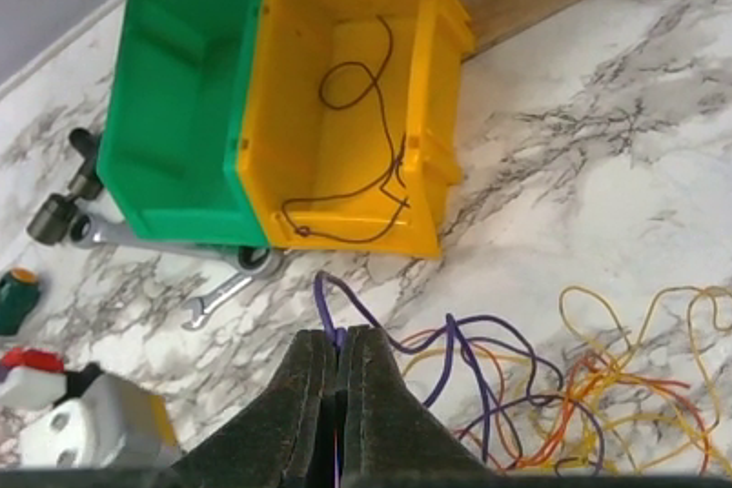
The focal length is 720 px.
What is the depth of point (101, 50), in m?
0.691
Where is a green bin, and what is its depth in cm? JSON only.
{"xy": [190, 26], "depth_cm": 55.0}
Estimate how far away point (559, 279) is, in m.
0.418
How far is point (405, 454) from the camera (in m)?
0.082
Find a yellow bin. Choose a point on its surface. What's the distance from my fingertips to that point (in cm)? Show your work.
Where the fingertips would meet: pixel (345, 348), depth ≈ 14.9 cm
Yellow bin: pixel (346, 166), depth ≈ 49.4 cm
Ahead = object depth − fingertip depth = 49.4 − 14.9 = 34.5 cm
Right of the fingertips ≈ -1.3 cm
Down from the fingertips ≈ -7.9 cm
Total distance = √(ahead² + right² + down²) = √(34.5² + (-1.3)² + (-7.9)²) = 35.4 cm
